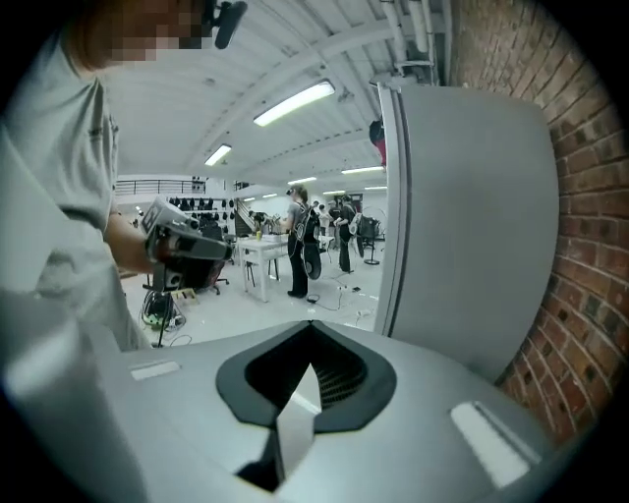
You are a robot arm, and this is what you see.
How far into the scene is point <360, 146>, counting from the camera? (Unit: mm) 3031 millimeters.
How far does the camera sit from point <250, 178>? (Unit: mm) 4029 millimeters.
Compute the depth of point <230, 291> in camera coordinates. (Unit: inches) 84.8 inches.
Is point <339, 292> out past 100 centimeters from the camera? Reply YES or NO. YES.
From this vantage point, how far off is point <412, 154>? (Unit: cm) 29.2 centimeters.
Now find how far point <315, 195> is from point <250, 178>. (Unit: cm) 210.1 centimeters.
